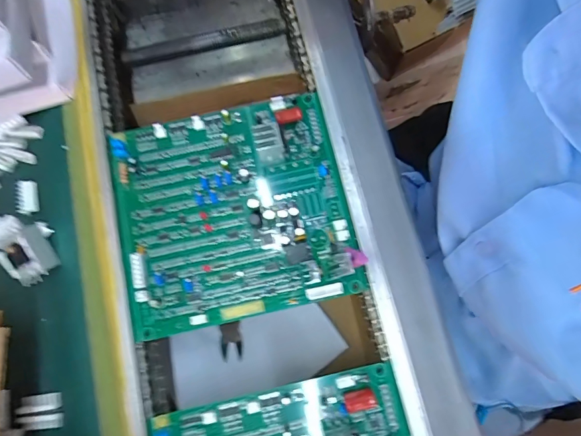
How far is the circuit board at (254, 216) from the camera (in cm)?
31.8
